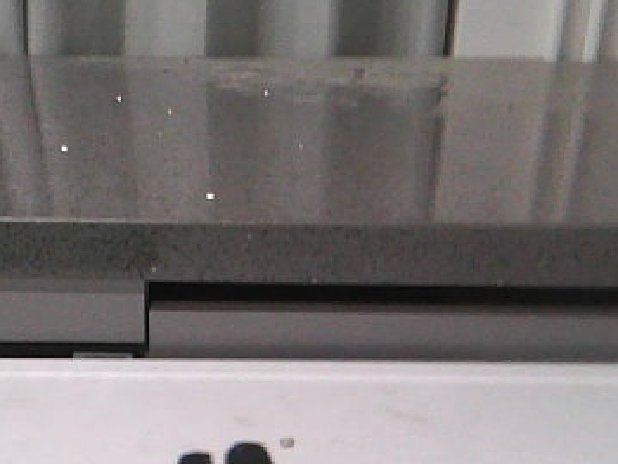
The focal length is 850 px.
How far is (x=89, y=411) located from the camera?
1.601 ft

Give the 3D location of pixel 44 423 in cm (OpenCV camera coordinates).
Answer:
(-15.2, 11.0, 47.3)

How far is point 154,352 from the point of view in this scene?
0.559 m

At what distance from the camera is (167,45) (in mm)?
1122

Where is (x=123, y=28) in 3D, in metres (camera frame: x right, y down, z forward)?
(-0.245, -0.269, 1.127)

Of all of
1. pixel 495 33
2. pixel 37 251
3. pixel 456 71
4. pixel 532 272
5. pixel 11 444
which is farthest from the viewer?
pixel 495 33

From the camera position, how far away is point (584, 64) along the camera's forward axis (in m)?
1.117

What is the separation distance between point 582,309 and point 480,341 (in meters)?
0.068

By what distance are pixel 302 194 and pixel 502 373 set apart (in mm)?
174

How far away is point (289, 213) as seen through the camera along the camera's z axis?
1.768 ft

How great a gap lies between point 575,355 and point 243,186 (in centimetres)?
25.0

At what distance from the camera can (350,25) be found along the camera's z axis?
115.5 centimetres

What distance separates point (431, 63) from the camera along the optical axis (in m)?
1.094

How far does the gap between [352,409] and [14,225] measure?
9.13 inches

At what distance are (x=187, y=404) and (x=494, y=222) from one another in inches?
8.53

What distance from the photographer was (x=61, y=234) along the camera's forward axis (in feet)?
1.663

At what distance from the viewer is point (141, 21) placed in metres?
1.122

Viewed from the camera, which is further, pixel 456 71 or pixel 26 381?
pixel 456 71

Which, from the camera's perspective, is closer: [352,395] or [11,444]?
[11,444]

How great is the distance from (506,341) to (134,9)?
741 mm

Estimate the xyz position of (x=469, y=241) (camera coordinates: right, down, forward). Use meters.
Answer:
(0.097, 0.006, 0.535)

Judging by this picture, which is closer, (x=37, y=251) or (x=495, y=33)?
(x=37, y=251)

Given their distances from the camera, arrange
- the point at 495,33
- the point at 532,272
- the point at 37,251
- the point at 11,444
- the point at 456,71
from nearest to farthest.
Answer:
the point at 11,444
the point at 37,251
the point at 532,272
the point at 456,71
the point at 495,33
